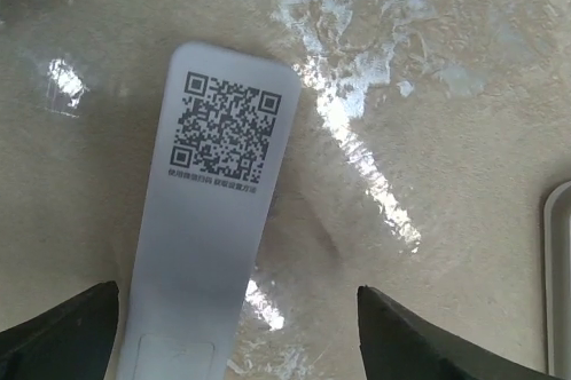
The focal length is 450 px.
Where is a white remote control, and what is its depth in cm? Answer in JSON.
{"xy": [228, 107], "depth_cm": 11.9}
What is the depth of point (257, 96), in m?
0.119
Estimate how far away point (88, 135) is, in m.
0.137
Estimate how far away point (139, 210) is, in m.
0.147
